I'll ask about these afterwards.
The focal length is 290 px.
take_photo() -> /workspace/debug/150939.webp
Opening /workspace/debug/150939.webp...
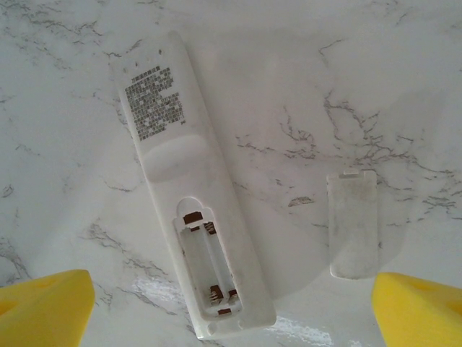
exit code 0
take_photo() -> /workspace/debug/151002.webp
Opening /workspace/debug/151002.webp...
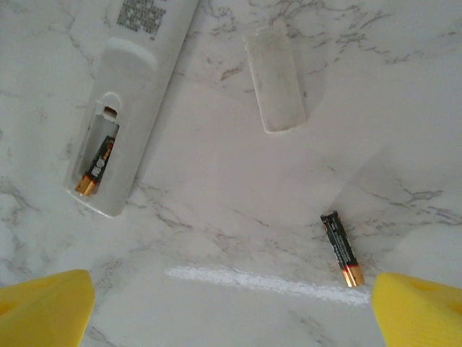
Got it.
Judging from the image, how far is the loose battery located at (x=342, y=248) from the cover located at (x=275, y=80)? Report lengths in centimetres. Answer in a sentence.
The vector from the loose battery located at (x=342, y=248) to the cover located at (x=275, y=80) has a length of 10 cm.
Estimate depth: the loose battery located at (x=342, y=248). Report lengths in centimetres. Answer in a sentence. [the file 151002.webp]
The depth of the loose battery located at (x=342, y=248) is 16 cm.
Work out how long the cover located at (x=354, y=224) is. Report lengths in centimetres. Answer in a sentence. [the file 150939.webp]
The true length of the cover located at (x=354, y=224), not its pixel size, is 6 cm.
